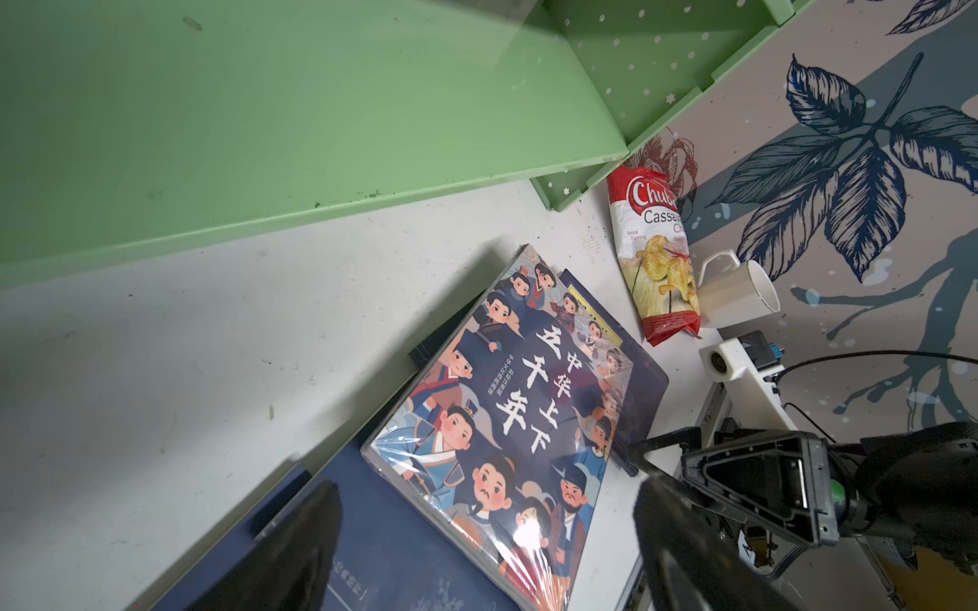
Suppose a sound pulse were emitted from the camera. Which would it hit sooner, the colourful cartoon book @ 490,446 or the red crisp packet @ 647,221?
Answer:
the colourful cartoon book
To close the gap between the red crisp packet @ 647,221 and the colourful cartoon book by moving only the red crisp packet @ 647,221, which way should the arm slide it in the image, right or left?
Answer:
left
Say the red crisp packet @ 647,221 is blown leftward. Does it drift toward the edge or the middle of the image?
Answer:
the middle
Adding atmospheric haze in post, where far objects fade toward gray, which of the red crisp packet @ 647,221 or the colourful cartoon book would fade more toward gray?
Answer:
the red crisp packet
